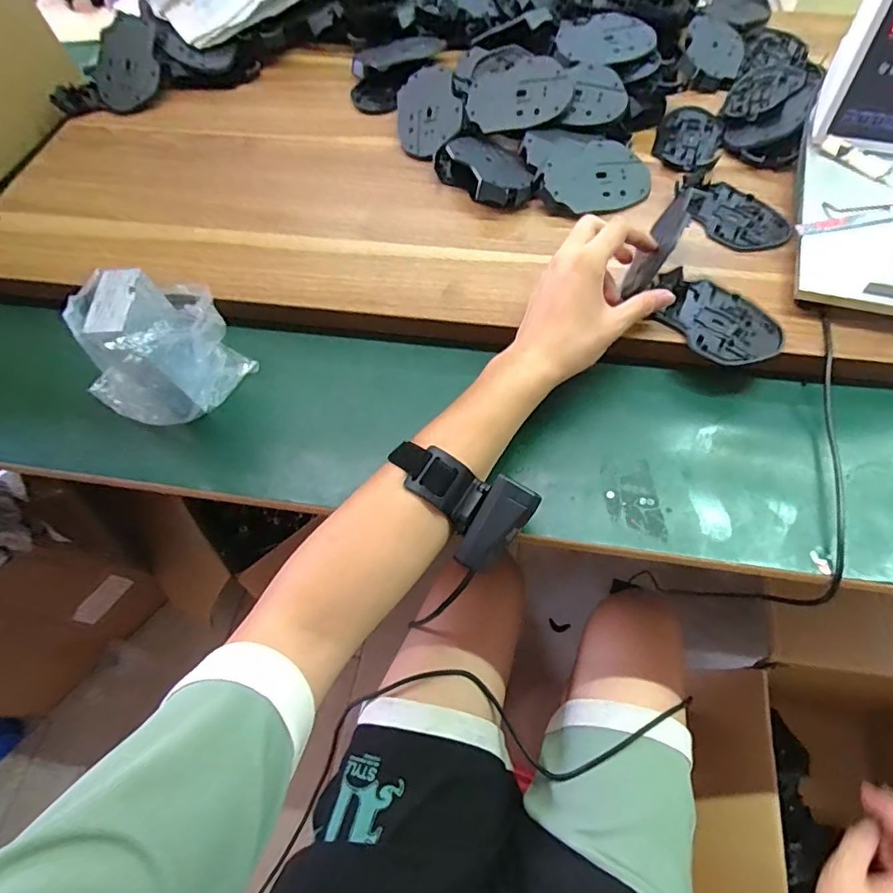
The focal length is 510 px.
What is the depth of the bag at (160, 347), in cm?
41.3
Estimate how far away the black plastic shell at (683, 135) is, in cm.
56.1
